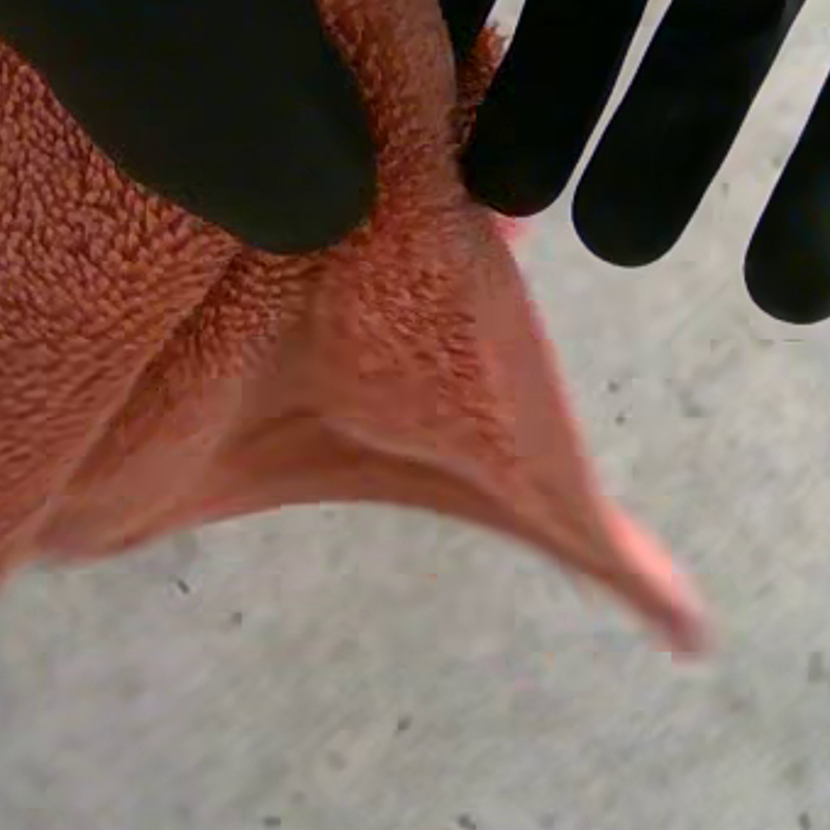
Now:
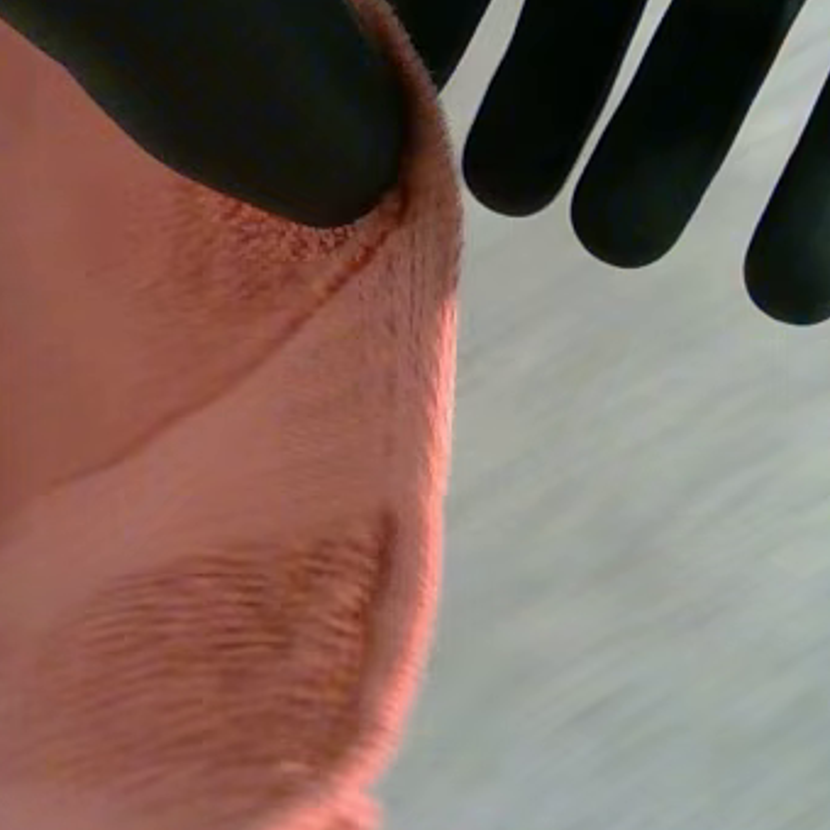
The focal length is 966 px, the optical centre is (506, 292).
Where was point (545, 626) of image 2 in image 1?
out of view
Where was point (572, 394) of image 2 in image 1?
[454, 770]
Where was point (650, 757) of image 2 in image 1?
out of view
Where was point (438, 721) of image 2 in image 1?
out of view
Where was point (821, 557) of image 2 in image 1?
out of view
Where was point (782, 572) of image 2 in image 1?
out of view
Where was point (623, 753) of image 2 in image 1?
out of view
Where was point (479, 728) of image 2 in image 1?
out of view
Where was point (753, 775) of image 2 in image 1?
out of view
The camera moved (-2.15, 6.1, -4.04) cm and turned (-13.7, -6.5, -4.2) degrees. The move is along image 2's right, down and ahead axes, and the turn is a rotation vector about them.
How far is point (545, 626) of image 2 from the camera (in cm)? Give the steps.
Match in image 1: out of view, so can't triangulate
Depth by eye: about 56.0 cm
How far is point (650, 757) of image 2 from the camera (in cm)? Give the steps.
Match in image 1: out of view, so can't triangulate
Depth by eye: about 56.1 cm
